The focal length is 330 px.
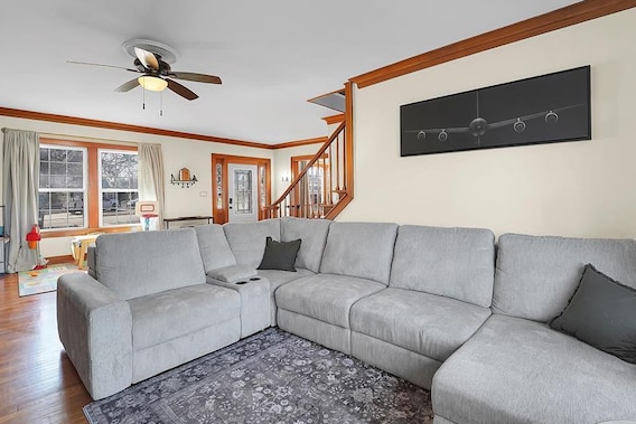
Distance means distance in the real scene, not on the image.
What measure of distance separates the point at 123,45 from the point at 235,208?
5822 millimetres

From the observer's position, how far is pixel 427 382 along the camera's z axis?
77.8 inches

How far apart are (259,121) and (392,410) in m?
5.23

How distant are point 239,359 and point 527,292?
207 centimetres

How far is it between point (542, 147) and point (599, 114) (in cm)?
39

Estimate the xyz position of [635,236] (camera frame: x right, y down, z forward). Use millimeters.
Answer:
(2149, 165, 2100)

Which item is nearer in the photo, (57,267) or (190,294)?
(190,294)

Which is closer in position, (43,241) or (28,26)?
(28,26)

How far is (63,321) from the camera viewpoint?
2480mm

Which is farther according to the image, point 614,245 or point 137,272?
point 137,272

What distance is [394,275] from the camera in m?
2.76

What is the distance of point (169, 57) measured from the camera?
3124 millimetres

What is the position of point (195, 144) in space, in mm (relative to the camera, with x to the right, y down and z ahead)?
(-2760, -1533, 7491)

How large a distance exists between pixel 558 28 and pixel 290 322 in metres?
3.14

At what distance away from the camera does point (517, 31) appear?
2.46 m

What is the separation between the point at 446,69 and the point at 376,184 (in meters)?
1.31

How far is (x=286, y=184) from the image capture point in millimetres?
8905

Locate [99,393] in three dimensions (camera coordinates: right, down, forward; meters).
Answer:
(-1.29, 1.07, 2.02)

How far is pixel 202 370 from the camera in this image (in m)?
2.34

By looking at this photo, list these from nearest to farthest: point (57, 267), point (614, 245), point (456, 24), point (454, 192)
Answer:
point (614, 245)
point (456, 24)
point (454, 192)
point (57, 267)

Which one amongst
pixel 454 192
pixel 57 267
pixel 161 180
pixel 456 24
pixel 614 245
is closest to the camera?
pixel 614 245

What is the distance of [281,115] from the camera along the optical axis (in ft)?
18.3

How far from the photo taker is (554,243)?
205 cm
